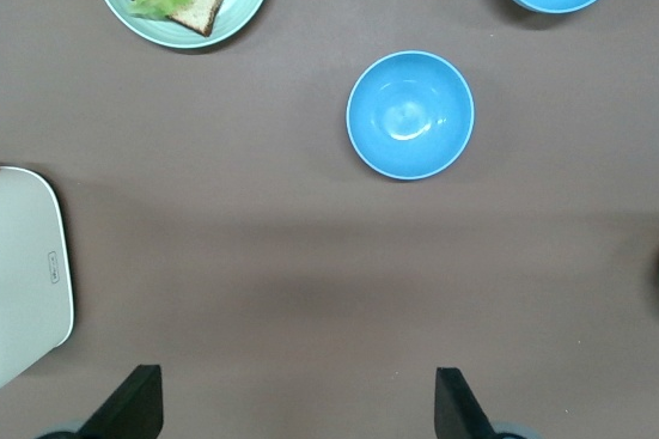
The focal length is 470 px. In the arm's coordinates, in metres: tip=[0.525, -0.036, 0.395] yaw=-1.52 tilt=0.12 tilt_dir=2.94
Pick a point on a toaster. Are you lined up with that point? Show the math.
Toaster: pixel (8, 304)
Spot straight below the gripper: (331, 186)
Offset right in the image ≈ -0.320 m
Offset up in the image ≈ -0.093 m
Image right, in the arm's axes = (cos(yaw), sin(yaw)) = (cos(-1.52), sin(-1.52)) = (0.051, -0.999)
Image up, in the arm's axes = (-sin(yaw), cos(yaw)) = (0.999, 0.051)
Move = offset right × image right + offset up × image up = -0.320 × (0.051, -0.999) + (-0.093) × (0.999, 0.051) = (-0.109, 0.315) m
New position = tip + move = (0.525, -0.036) + (-0.109, 0.315) = (0.416, 0.279) m
Length of the move = √((-0.109)² + 0.315²) = 0.333 m
Lined up (within 0.02 m)? 0.333 ≥ 0.02, so no
